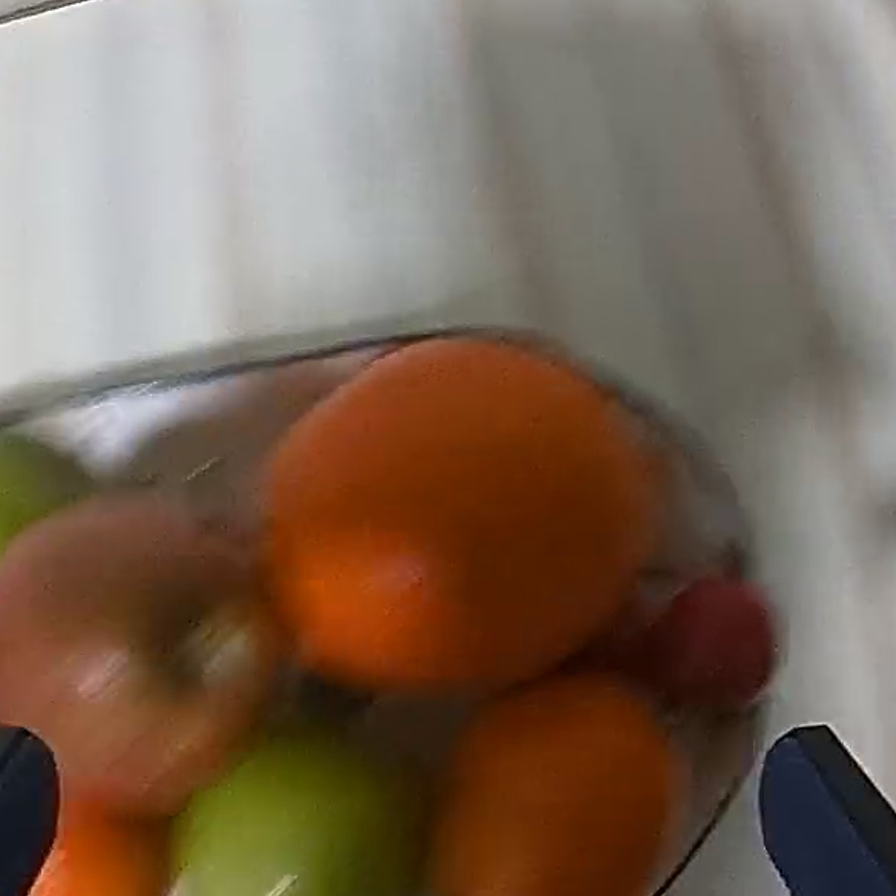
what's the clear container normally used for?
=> It's normally used for holding or serving food.
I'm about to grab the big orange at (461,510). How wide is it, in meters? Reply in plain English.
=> Best guess: 0.083 m.
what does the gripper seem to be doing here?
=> It seems to be moving over a container of fruit, maybe to pick one up or put one down.
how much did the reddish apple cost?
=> Can't tell from the photo.
